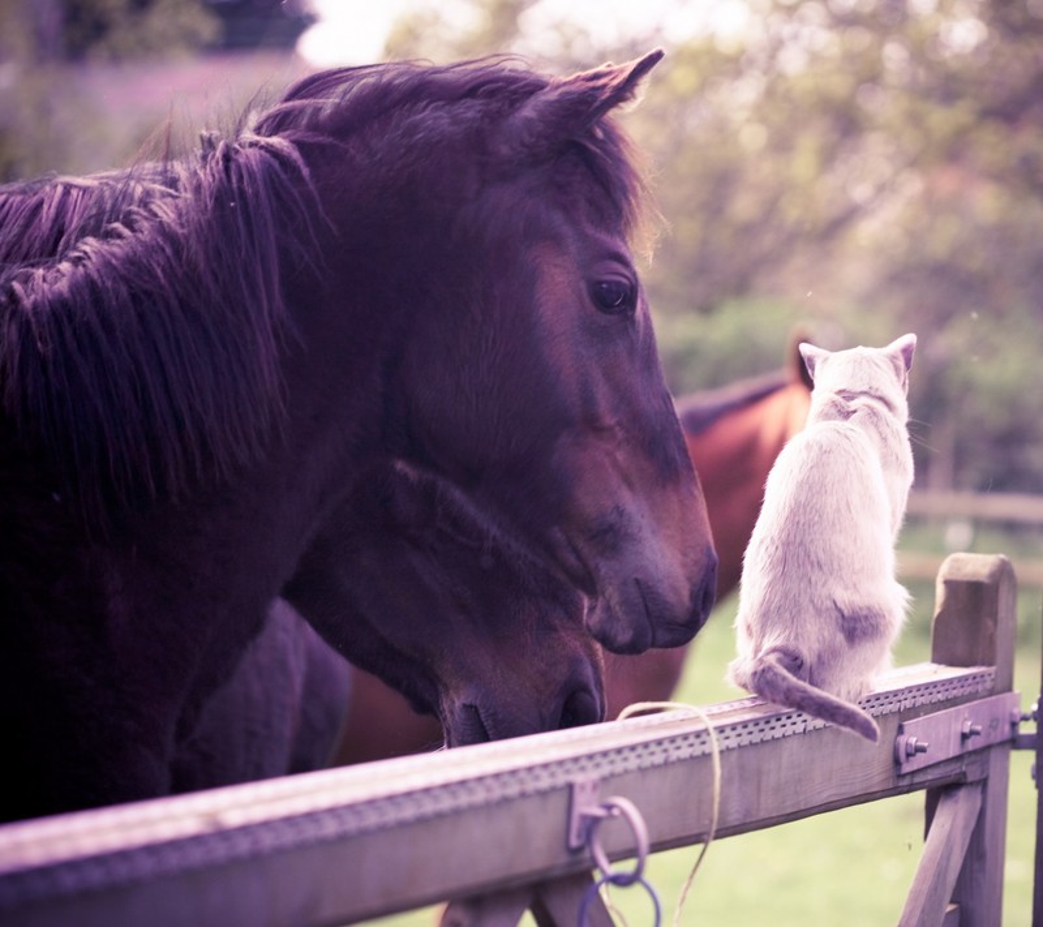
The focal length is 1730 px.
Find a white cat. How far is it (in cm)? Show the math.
Pixel: (831, 543)
Opposite edges: (803, 711), (866, 351)
Size in pixels = √((866 - 803)² + (711 - 351)²) = 365 px
Real size ≈ 33.1 cm
Distance = focal length × real size / size in pixels = 1730 × 33.1 / 365 = 156.9 cm
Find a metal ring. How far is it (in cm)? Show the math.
Pixel: (638, 837)
Opposite edges: (617, 797), (622, 884)
Size in pixels = √((622 - 617)² + (884 - 797)²) = 87 px
Real size ≈ 6.9 cm
Distance = focal length × real size / size in pixels = 1730 × 6.9 / 87 = 137.2 cm
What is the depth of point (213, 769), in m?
2.223
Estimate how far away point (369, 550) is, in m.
1.804
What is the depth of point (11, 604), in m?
1.533
